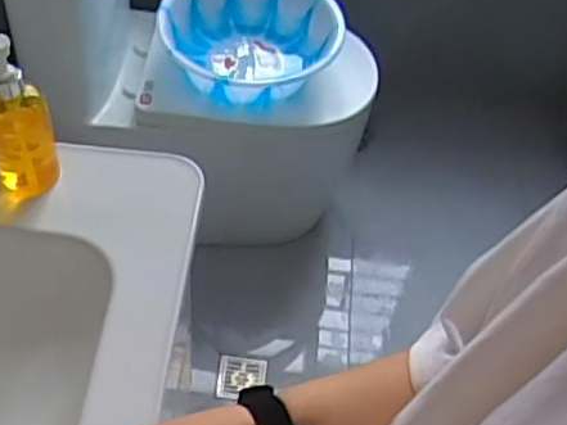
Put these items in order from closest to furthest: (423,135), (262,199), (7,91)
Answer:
(7,91) → (262,199) → (423,135)

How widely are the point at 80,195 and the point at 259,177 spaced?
706 millimetres

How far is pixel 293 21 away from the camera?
1.528 meters

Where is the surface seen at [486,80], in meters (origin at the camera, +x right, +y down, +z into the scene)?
(0.457, -0.302, 1.861)

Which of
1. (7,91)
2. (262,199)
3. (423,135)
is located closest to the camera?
(7,91)

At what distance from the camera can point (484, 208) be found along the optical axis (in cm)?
207.9

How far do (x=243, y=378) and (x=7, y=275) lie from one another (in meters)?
0.882

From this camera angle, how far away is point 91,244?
2.619 feet

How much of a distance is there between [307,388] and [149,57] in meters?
1.188

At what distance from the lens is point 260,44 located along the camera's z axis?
1510 millimetres

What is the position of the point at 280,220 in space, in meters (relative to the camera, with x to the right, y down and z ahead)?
(-0.008, 0.017, 1.673)

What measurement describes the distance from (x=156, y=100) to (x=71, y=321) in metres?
0.702

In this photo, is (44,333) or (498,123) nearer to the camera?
(44,333)

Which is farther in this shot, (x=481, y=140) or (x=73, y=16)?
(x=481, y=140)

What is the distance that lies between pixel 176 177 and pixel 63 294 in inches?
7.32

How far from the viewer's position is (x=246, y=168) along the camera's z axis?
1461mm

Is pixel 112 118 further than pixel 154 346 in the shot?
Yes

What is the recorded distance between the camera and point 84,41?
1.515 metres

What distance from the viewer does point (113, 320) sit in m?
0.774

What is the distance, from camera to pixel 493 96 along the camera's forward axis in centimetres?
189.4

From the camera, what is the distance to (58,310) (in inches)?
31.00

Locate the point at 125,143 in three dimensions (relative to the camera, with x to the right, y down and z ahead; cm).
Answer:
(-29.9, -13.2, 142.1)

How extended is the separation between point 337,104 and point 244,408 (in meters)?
1.076
